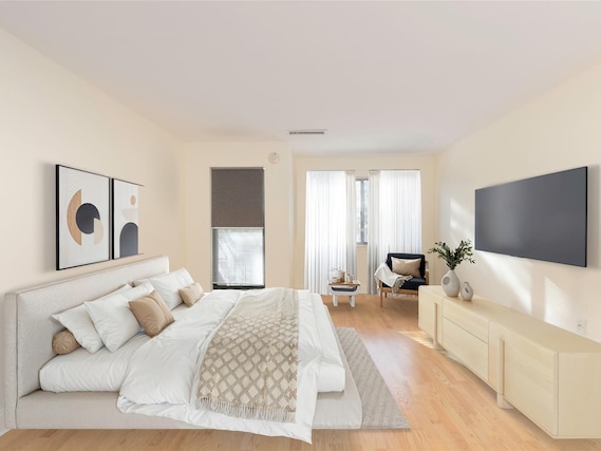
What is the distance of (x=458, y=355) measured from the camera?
3116 mm

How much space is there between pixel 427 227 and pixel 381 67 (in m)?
4.11

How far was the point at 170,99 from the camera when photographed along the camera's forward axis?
3.28 m

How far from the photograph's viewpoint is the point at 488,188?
4.01 m

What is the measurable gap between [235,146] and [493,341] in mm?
4156

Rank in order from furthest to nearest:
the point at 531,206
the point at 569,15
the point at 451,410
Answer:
the point at 531,206
the point at 451,410
the point at 569,15

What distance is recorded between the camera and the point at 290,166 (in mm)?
5307

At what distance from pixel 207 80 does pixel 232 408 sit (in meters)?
2.59

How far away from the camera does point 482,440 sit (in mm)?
2132

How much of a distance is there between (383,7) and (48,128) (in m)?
2.56

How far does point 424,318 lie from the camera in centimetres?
394

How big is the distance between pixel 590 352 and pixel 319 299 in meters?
2.25

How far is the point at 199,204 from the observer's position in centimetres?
510

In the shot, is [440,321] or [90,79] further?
[440,321]

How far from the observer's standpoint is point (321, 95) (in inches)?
124

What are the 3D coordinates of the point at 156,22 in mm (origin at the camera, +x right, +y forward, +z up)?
(-907, 2022, 1280)

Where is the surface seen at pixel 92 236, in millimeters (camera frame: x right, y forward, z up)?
(-1873, 2876, -95)

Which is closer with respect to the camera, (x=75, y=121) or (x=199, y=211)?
(x=75, y=121)

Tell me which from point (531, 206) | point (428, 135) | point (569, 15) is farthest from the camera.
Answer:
point (428, 135)

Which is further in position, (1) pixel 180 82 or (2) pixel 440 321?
(2) pixel 440 321

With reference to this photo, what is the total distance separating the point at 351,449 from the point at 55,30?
333 centimetres

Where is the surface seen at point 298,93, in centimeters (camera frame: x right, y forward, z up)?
(-2, 311, 127)

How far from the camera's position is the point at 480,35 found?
7.10 ft
